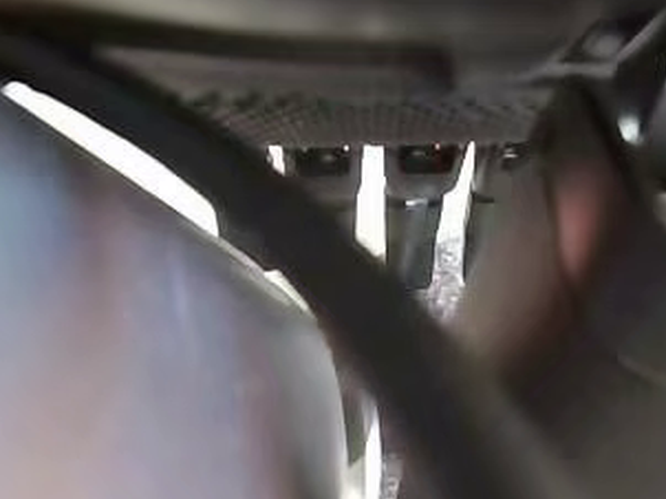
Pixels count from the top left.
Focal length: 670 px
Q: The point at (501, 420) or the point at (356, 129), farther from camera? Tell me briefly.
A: That's the point at (356, 129).
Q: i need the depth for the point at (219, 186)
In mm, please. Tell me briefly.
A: It's about 63 mm away.
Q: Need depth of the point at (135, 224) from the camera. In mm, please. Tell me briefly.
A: Roughly 69 mm.
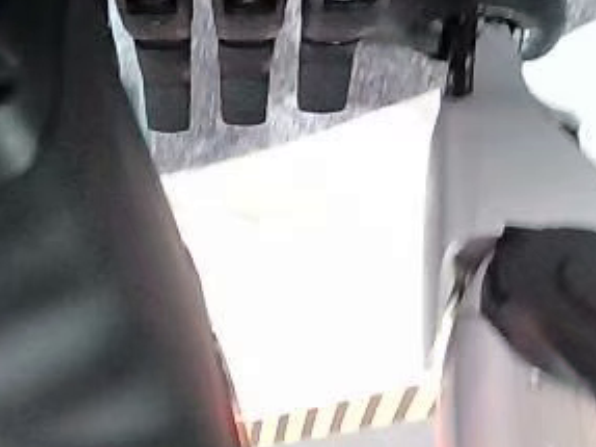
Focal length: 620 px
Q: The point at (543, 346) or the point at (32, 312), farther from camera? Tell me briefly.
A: That's the point at (543, 346).
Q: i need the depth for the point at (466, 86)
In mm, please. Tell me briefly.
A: It's about 556 mm away.
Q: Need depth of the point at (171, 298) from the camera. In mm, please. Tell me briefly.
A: Roughly 86 mm.
